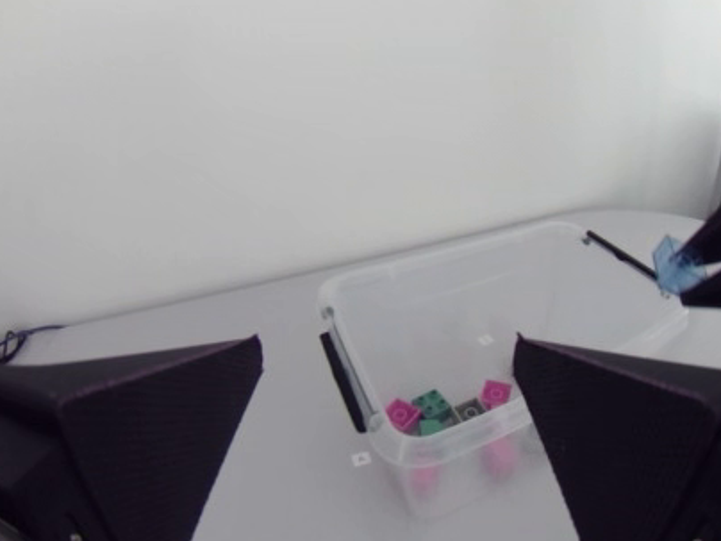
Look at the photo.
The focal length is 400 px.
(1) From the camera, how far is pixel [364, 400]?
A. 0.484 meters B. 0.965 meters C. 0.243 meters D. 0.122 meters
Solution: C. 0.243 meters
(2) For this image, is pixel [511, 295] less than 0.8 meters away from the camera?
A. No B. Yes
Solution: B. Yes
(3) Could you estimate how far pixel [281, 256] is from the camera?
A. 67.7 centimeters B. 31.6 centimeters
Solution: A. 67.7 centimeters
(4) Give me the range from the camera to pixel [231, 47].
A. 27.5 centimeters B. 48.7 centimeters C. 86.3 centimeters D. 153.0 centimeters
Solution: B. 48.7 centimeters
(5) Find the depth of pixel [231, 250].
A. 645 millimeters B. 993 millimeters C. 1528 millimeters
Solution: A. 645 millimeters
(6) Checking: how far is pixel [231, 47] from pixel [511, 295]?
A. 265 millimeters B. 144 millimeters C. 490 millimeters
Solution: C. 490 millimeters
